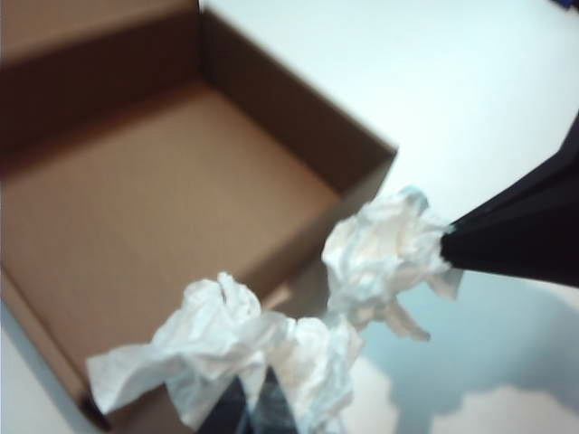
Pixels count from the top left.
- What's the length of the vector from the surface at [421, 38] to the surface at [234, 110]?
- The distance of the surface at [421, 38] from the surface at [234, 110] is about 253 mm.
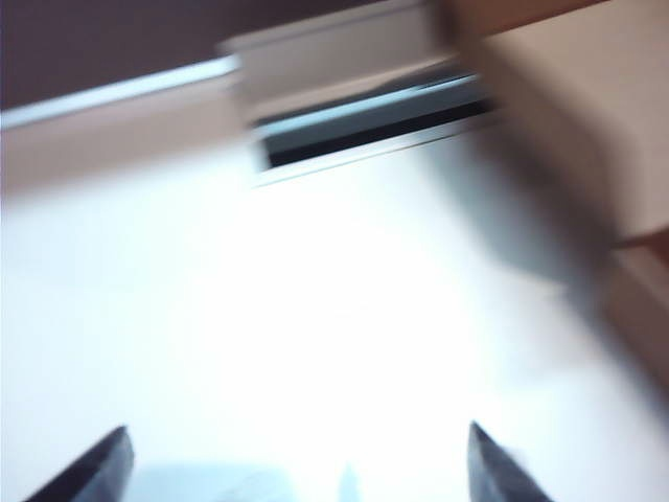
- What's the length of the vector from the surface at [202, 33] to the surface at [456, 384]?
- The distance of the surface at [202, 33] from the surface at [456, 384] is about 340 mm.
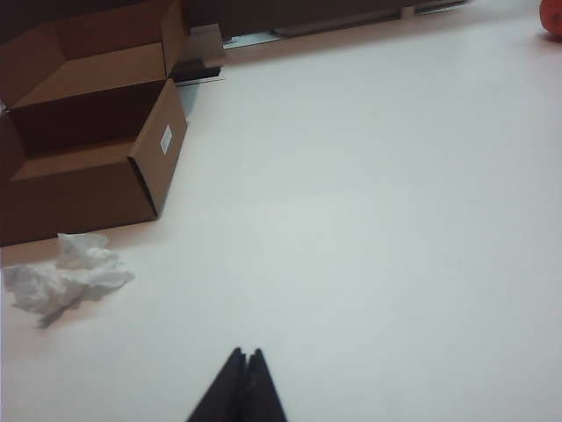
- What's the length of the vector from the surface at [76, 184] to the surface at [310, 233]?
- The distance of the surface at [76, 184] from the surface at [310, 233] is about 192 mm.
